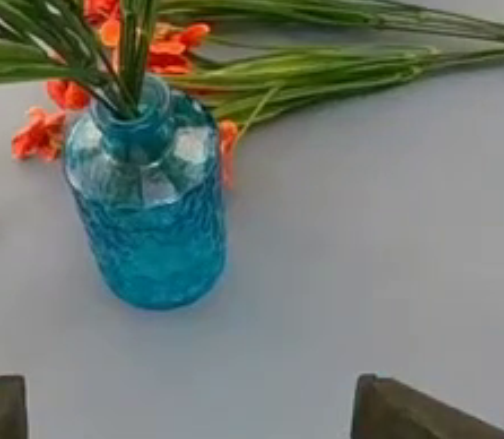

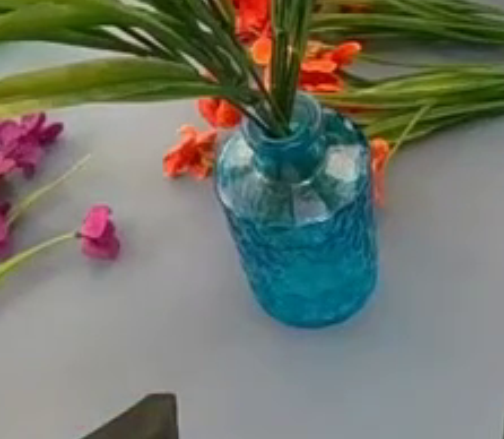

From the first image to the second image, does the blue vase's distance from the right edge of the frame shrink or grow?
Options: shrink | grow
shrink

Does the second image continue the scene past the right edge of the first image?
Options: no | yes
no

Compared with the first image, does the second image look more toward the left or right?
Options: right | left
left

